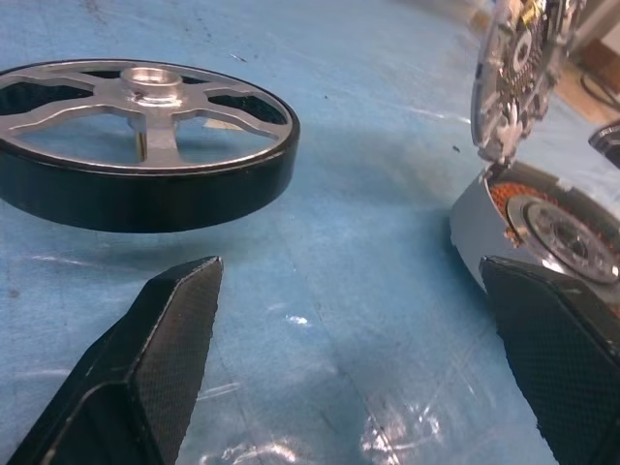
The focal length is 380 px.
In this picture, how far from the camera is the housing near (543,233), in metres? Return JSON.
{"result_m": 0.155}
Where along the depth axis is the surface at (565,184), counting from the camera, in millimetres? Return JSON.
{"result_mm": 195}
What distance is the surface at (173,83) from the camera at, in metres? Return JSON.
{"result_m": 0.122}
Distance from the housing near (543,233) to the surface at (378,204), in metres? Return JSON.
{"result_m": 0.072}
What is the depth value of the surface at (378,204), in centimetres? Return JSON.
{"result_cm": 18.8}
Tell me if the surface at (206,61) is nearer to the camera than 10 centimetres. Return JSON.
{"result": false}
